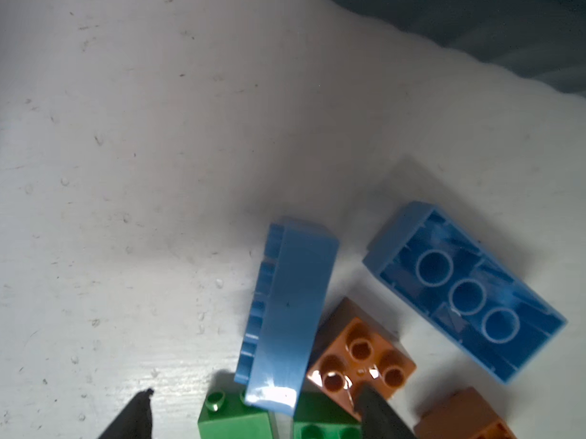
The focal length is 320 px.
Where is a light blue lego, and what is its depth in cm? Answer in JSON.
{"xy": [429, 262], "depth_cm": 12.2}
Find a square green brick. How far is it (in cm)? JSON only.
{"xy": [235, 426], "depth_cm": 13.8}
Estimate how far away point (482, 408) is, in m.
0.129
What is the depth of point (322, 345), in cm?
13.3
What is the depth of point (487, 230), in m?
0.135
